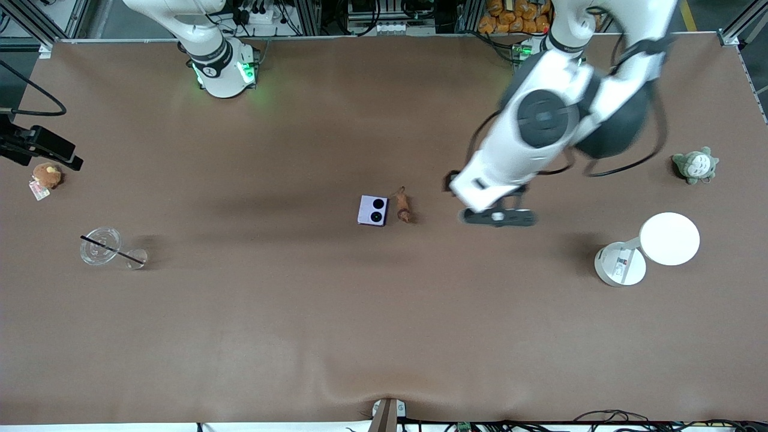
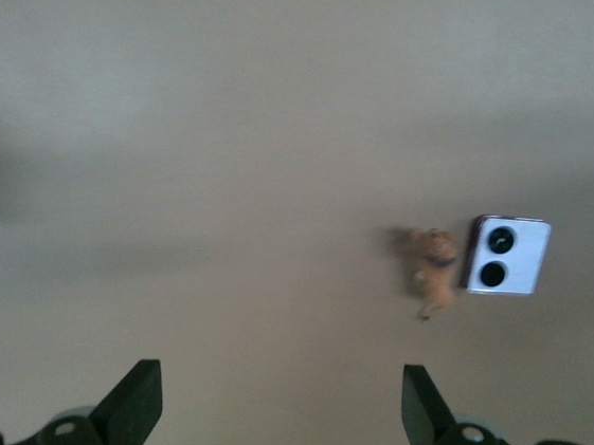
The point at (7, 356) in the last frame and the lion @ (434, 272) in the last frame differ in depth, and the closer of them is the lion @ (434, 272) in the last frame.
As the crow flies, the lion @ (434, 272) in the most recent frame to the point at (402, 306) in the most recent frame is 0.079 metres.
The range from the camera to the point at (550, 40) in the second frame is 0.389 metres.
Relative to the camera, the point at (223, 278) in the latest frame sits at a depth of 0.462 metres.
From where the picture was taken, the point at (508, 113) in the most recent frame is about 0.408 metres away.
